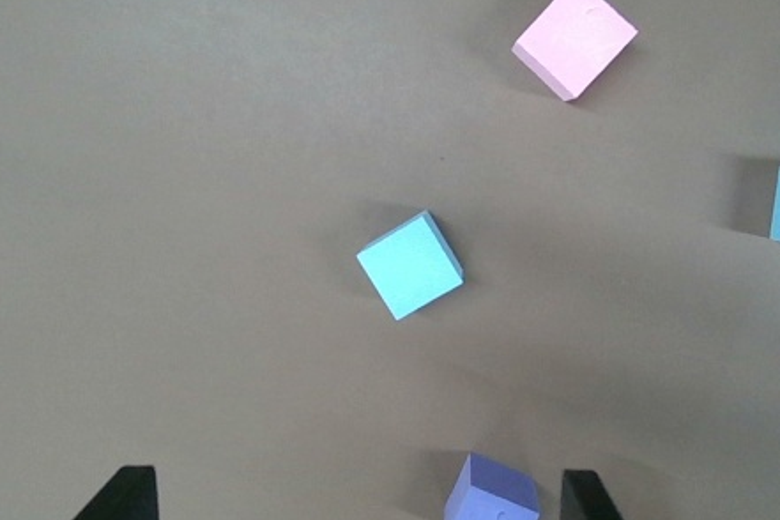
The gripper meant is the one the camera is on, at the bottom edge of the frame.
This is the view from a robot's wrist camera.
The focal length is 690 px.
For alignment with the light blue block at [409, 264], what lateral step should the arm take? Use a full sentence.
To be in line with the light blue block at [409, 264], the fingertips should slide 16 millimeters right.
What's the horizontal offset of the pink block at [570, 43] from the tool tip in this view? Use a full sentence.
Seen from the wrist camera, the pink block at [570, 43] is offset from the fingertips by 131 millimeters right.
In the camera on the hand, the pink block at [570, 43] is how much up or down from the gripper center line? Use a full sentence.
Relative to where the jaws point in the wrist view, the pink block at [570, 43] is 181 millimeters up.
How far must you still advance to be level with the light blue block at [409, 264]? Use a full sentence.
Only counting the approach direction, the light blue block at [409, 264] is forward of the fingertip plane by 364 millimeters.
